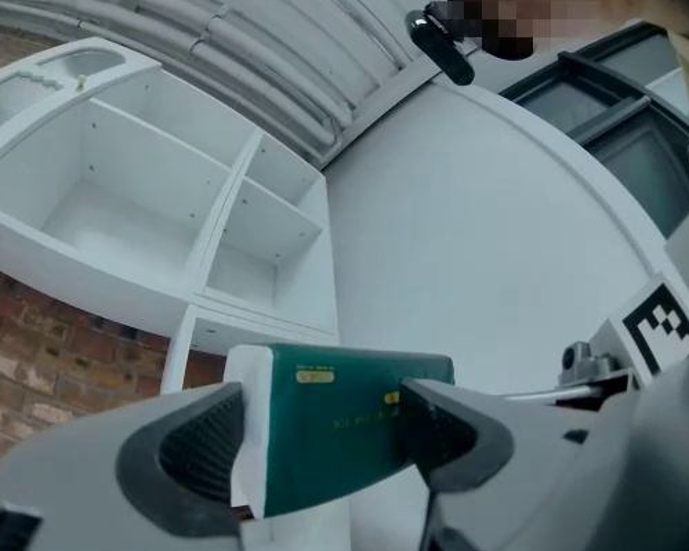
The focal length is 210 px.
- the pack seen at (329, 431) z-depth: 7.0cm
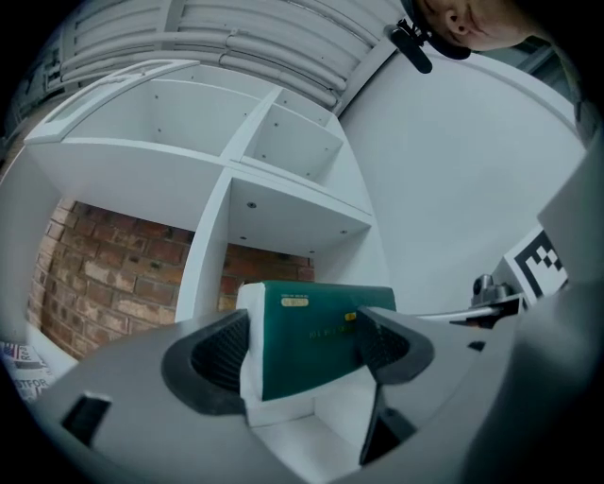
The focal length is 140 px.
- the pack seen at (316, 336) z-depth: 9.3cm
